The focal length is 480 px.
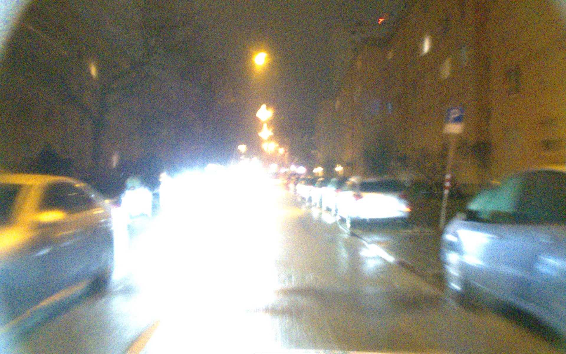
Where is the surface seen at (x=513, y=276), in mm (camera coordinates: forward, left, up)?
(4870, -2311, -1000)

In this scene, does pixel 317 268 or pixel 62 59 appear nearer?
pixel 317 268

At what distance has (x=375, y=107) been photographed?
53313 mm

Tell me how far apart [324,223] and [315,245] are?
4.92 metres

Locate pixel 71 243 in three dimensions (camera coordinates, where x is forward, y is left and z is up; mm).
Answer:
(5062, 2298, -703)

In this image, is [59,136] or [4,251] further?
[59,136]

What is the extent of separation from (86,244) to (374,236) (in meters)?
9.39

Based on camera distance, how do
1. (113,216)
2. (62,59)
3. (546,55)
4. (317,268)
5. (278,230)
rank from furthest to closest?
1. (62,59)
2. (546,55)
3. (278,230)
4. (317,268)
5. (113,216)

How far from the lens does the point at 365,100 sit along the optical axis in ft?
175

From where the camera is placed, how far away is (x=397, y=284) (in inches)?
268

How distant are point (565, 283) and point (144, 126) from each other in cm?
3901

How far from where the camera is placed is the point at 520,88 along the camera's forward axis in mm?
21466

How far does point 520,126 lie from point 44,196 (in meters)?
21.1

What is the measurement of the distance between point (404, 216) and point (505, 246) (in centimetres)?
861

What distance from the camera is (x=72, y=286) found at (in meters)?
5.04

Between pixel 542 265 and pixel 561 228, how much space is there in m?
0.40

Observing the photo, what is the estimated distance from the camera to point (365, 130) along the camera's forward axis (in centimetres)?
5334

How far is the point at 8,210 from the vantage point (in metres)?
4.81

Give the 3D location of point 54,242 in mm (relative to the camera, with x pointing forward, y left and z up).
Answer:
(4716, 2307, -650)

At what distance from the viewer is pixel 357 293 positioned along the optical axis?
637 cm

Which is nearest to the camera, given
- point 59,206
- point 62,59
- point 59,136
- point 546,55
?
point 59,206

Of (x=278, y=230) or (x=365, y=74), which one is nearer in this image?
(x=278, y=230)

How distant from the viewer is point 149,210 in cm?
1895
